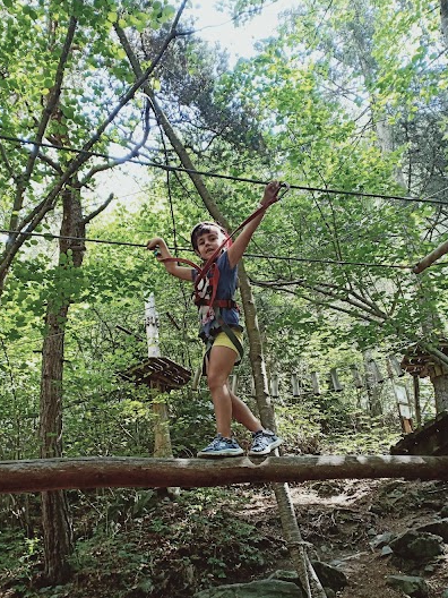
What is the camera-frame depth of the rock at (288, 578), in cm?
547.7
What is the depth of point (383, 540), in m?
6.28
